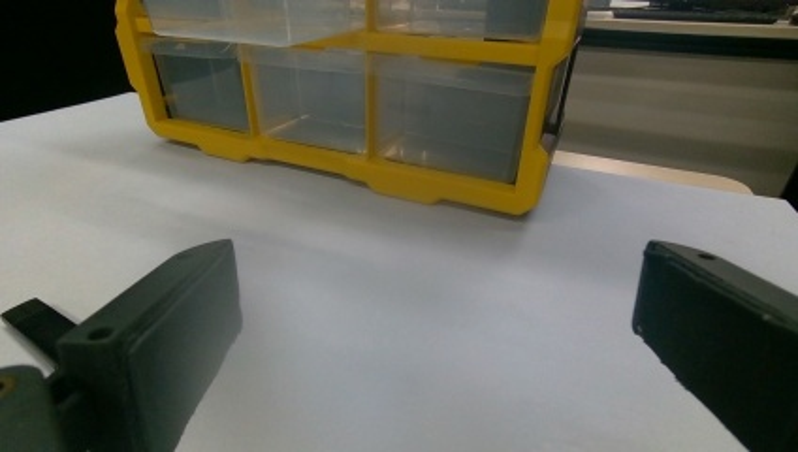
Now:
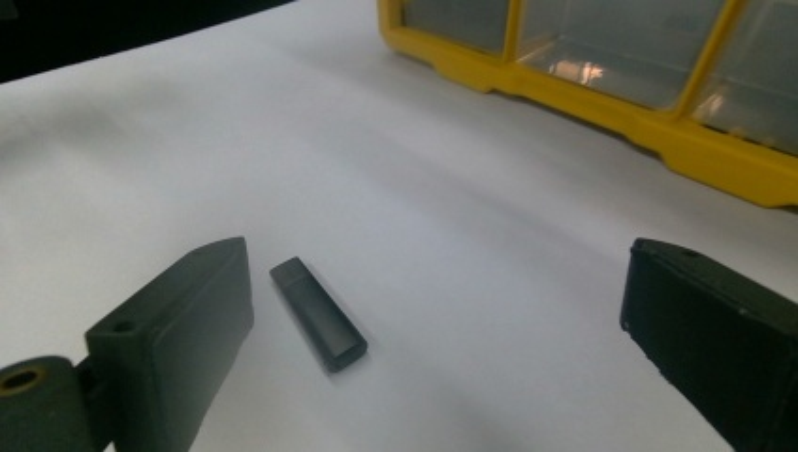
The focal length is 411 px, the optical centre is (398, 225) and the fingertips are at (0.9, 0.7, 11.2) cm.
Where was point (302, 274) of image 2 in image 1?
[39, 309]
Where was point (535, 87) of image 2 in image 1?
[278, 150]
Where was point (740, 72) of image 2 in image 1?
[413, 127]
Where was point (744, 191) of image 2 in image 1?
[418, 197]
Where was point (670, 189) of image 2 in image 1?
[374, 204]
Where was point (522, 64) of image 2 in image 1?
[267, 136]
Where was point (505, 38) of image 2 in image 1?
[248, 116]
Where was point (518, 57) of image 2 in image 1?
[263, 130]
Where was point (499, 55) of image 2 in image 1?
[249, 131]
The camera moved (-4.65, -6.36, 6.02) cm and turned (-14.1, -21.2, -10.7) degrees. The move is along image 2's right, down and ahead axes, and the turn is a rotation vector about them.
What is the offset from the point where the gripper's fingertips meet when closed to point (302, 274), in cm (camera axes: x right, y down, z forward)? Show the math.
In image 1: (39, 309)
Lens distortion: small
Corrected for the turn = (39, 309) rotated by (14.1, 21.2, 10.7) degrees = (250, 158)
Shift in y = 158 - 274 = -116 px
Pixels from centre = 158 - 225 = -67 px
Depth = (focal length * move down - pixels from centre * move ahead) / shift = (411 * (-6.36) - (-67) * 6.02) / (-116) = (-2613.96 - (-403.34)) / (-116) = -2210.62 / (-116) = 19.1 cm
Right of the camera = (x - centre x) * depth / focal length = (302 - 398) * 19.1 / 411 = -4.5 cm
Down from the camera = (y - centre y) * depth / focal length = (274 - 225) * 19.1 / 411 = 2.3 cm
From the fingertips = (right, down, depth) - fingertips = (-4.5, 2.3, 19.1) - (0.9, 0.7, 11.2) = (-5.4, 1.6, 7.9) cm
Would closing now pinch that exact spot? no
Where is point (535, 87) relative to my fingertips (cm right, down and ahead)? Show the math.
In image 1: (278, 150)
Lens distortion: small
Corrected for the turn = (278, 150) rotated by (14.1, 21.2, 10.7) degrees = (457, 34)
Shift in x = 457 - 535 = -78 px
Pixels from centre = 457 - 398 = 59 px
Depth = (focal length * move right - pixels from centre * move ahead) / shift = (411 * (-4.65) - 59 * 6.02) / (-78) = (-1911.15 - 355.18) / (-78) = -2266.33 / (-78) = 29.1 cm
Right of the camera = (x - centre x) * depth / focal length = (535 - 398) * 29.1 / 411 = 9.7 cm
Down from the camera = (y - centre y) * depth / focal length = (87 - 225) * 29.1 / 411 = -9.8 cm
From the fingertips = (right, down, depth) - fingertips = (9.7, -9.8, 29.1) - (0.9, 0.7, 11.2) = (8.8, -10.5, 17.9) cm
Would closing now pinch that exact spot? no
